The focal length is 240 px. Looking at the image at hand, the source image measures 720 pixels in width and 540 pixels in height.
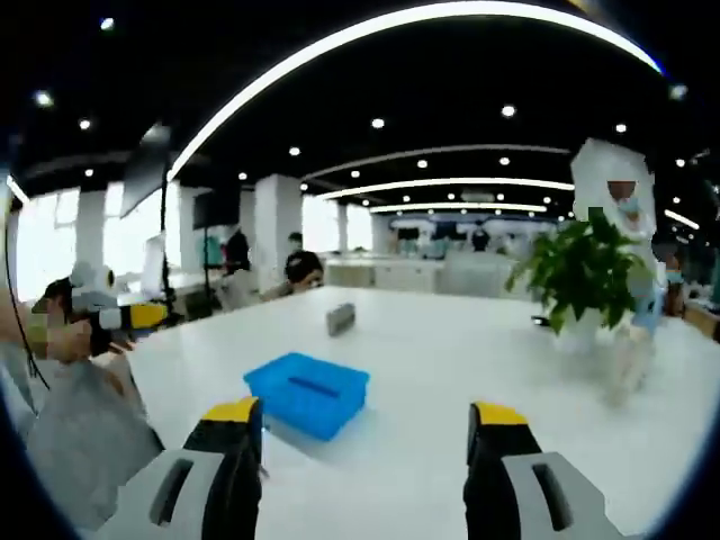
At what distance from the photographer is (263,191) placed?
12.091 ft

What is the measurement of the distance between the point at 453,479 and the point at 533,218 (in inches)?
226.82

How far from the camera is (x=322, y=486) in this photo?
20.4 centimetres

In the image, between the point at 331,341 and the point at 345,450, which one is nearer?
the point at 345,450

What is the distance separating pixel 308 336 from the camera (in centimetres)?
80.6

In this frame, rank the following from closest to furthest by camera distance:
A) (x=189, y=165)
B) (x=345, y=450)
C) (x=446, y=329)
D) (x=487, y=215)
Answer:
(x=345, y=450)
(x=446, y=329)
(x=189, y=165)
(x=487, y=215)

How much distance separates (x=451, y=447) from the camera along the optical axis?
0.273 meters

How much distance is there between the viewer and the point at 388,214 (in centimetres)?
531.4

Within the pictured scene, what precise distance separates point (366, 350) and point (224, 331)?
0.535 m

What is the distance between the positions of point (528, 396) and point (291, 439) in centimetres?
45.9

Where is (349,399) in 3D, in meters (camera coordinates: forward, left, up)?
(0.347, 0.021, -0.176)

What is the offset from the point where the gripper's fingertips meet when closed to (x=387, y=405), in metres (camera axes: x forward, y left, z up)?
(0.276, -0.042, -0.155)

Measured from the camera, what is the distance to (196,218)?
1.663m

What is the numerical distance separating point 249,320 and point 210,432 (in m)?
0.988

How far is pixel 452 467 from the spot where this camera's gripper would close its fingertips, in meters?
0.231

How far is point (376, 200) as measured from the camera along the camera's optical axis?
5121mm

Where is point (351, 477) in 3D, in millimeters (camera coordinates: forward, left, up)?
(223, 14, -230)

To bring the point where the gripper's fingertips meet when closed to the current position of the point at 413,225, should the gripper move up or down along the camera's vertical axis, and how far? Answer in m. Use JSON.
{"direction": "up", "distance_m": 1.473}

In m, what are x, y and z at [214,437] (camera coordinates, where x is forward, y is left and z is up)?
(0.084, 0.073, -0.074)

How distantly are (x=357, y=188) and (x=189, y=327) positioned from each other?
4.577 meters

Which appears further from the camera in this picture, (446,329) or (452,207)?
(452,207)

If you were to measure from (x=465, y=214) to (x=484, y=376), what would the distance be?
5155mm

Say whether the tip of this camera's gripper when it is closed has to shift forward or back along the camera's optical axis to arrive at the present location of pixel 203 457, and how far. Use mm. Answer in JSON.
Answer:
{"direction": "back", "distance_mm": 59}

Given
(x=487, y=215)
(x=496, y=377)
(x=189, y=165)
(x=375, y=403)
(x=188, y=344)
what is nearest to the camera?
(x=375, y=403)

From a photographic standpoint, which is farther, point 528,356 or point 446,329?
point 446,329

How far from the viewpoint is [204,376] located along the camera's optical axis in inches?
16.85

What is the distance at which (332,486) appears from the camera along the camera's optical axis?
0.676ft
